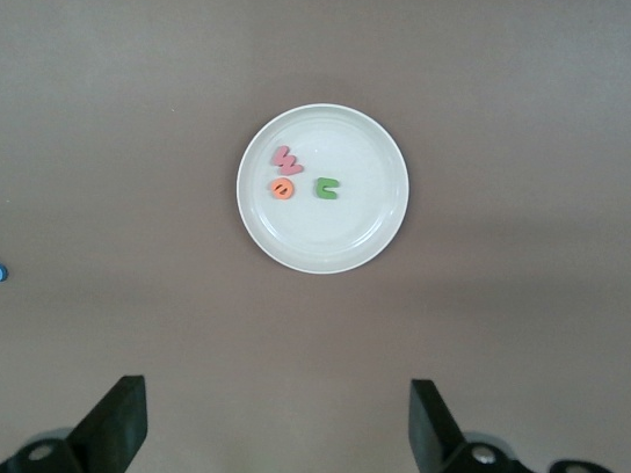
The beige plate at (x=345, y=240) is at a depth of 551 mm.
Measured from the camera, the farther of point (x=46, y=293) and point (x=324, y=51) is point (x=46, y=293).
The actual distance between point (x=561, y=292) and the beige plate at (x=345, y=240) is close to 284 mm.
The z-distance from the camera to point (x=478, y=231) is 551 mm.
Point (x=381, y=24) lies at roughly 493 mm from the camera.
